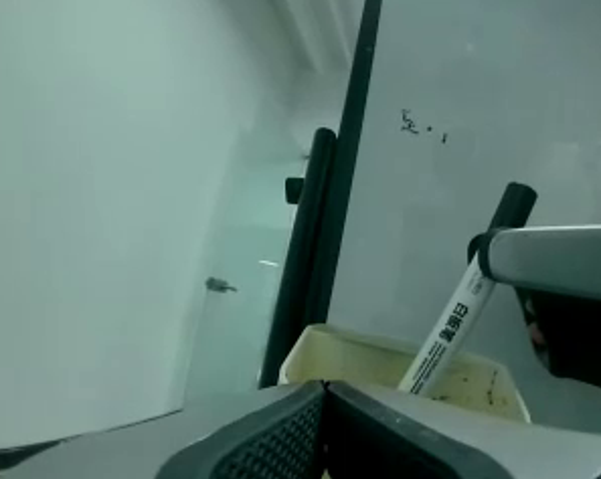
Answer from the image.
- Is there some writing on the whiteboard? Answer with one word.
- Yes
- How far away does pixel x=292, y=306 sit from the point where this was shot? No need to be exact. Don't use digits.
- Twenty-four centimetres
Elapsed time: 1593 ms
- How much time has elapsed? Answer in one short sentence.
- The elapsed time is 1593 ms.
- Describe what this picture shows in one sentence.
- A robot gripper's view shows a white marker with a dark cap above a pale container, with a whiteboard and a light-coloured wall behind.
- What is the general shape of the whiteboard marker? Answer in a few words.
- A long, thin cylinder
